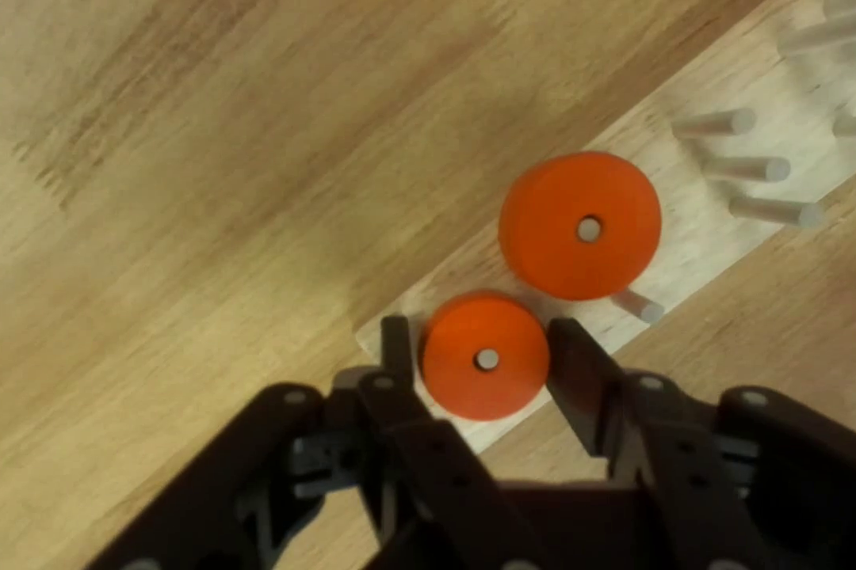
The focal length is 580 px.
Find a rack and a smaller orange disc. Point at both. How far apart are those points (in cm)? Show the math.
Rack: pixel (686, 238), depth ≈ 17.2 cm
Smaller orange disc: pixel (484, 396), depth ≈ 16.1 cm
Offset across the image ≈ 7.6 cm
Depth offset = 17.2 - 16.1 = 1.1 cm
Distance = sqrt(offset across the image^2 + depth offset^2) = sqrt(7.6^2 + 1.1^2) = 7.7 cm
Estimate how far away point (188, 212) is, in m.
0.17
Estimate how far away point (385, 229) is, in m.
0.17
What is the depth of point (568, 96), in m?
0.17
